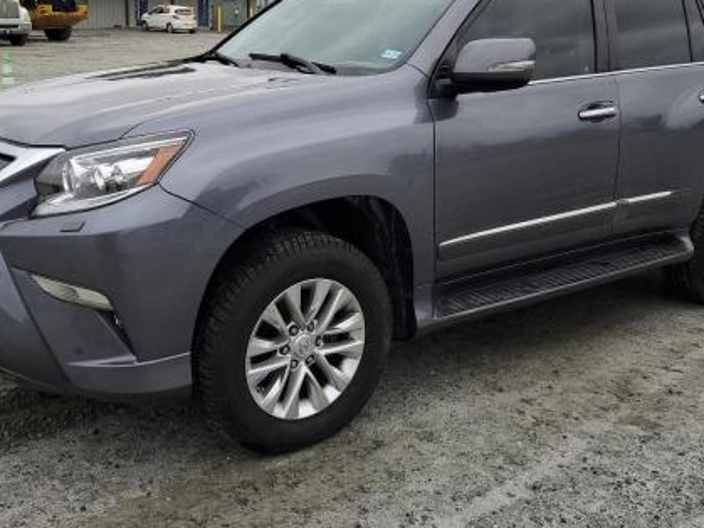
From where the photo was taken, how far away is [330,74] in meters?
3.85

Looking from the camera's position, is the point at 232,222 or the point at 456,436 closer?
the point at 232,222

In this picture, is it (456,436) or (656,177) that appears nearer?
(456,436)

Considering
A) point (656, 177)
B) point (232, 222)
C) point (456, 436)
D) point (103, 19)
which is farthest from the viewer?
point (103, 19)

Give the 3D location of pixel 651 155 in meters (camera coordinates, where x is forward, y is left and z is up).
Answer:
(4.52, -1.48, 0.54)

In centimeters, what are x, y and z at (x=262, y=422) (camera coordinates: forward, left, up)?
(335, 32, -57)

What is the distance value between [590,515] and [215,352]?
4.51ft

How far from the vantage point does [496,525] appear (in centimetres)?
306

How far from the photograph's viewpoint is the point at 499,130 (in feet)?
12.6

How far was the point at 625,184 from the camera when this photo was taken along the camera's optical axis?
443 centimetres

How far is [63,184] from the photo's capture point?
3.05 m

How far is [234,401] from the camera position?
3243 millimetres

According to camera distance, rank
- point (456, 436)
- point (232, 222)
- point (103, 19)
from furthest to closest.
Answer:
1. point (103, 19)
2. point (456, 436)
3. point (232, 222)

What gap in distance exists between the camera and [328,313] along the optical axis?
344 cm

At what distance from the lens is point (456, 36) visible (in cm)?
383

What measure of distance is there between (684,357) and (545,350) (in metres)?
0.67

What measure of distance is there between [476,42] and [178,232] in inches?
56.0

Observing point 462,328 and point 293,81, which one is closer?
point 293,81

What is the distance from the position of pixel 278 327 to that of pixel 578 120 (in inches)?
69.3

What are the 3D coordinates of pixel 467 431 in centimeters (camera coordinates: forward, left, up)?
(372, -46, -67)

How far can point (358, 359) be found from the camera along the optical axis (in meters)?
3.57

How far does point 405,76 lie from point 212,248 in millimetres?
1129

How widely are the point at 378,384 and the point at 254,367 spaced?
910mm
